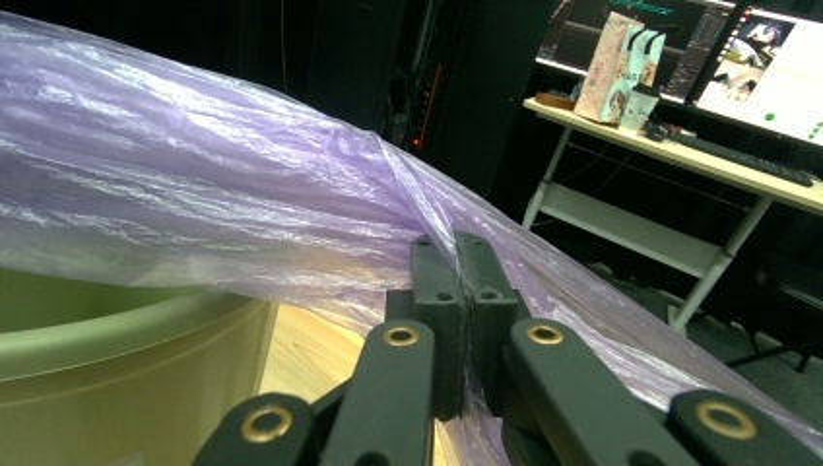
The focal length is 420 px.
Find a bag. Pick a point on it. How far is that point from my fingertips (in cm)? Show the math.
Where the fingertips would meet: pixel (443, 258), depth ≈ 11.2 cm
Bag: pixel (629, 43), depth ≈ 126.4 cm
Ahead = object depth - fingertip depth = 126.4 - 11.2 = 115.2 cm
Right of the fingertips ≈ 65.2 cm
Down from the fingertips ≈ -57.8 cm
Distance = √(ahead² + right² + down²) = √(115.2² + 65.2² + (-57.8)²) = 144.4 cm
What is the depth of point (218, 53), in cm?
142.8
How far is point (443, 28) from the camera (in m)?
1.925
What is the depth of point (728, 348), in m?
1.708
